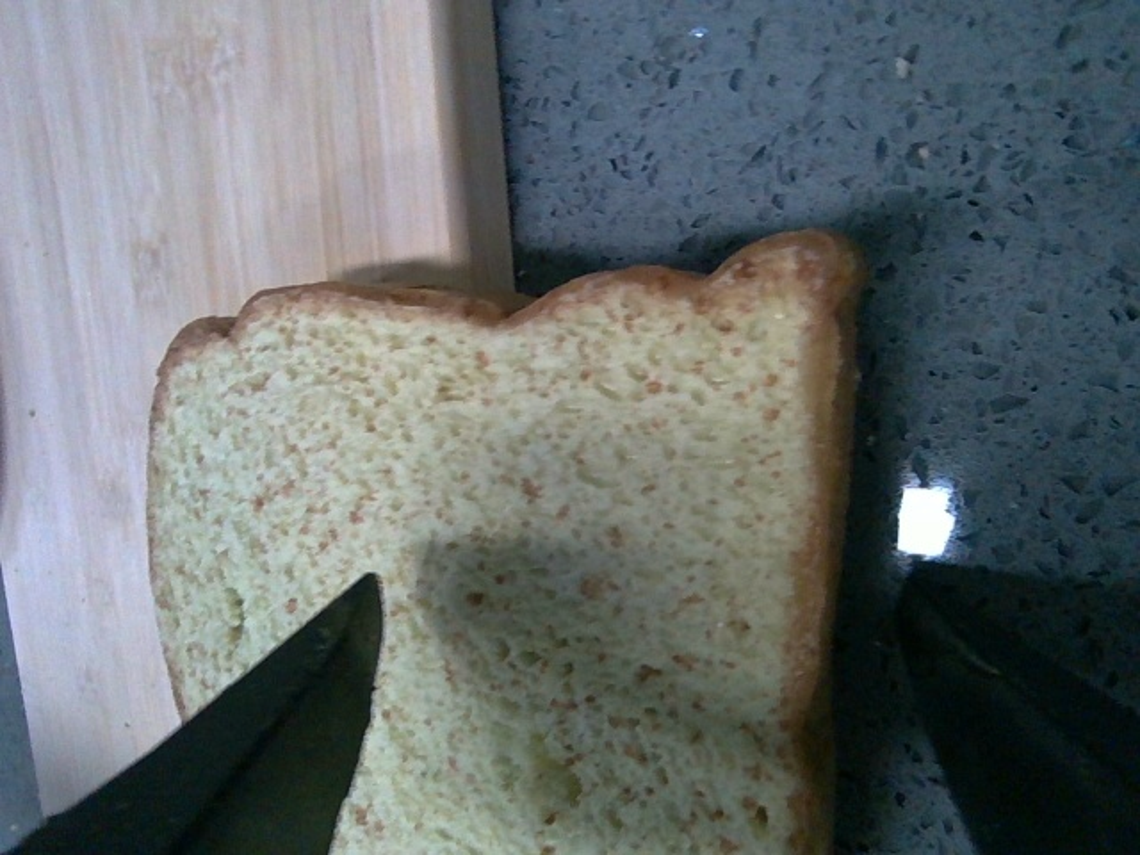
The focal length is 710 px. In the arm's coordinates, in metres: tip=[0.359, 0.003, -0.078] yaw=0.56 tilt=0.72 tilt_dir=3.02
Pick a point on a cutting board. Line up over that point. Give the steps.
Cutting board: at (203, 152)
Where the gripper would land: (626, 595)
Gap right in the picture ≈ -0.105 m
Gap up in the picture ≈ 0.077 m
Picture right, in the arm's axes = (cos(yaw), sin(yaw)) = (cos(0.56), sin(0.56)) = (0.847, 0.531)
Picture up, in the arm's axes = (-sin(yaw), cos(yaw)) = (-0.531, 0.847)
Move = gap right · picture right + gap up · picture up = -0.105 · (0.847, 0.531) + 0.077 · (-0.531, 0.847) = (-0.130, 0.009) m
Goal = tip + move = (0.359, 0.003) + (-0.130, 0.009) = (0.229, 0.012) m
Distance to move = √((-0.130)² + 0.009²) = 0.130 m
Lined up before the move (within 0.02 m)? 0.130 ≥ 0.02, so no
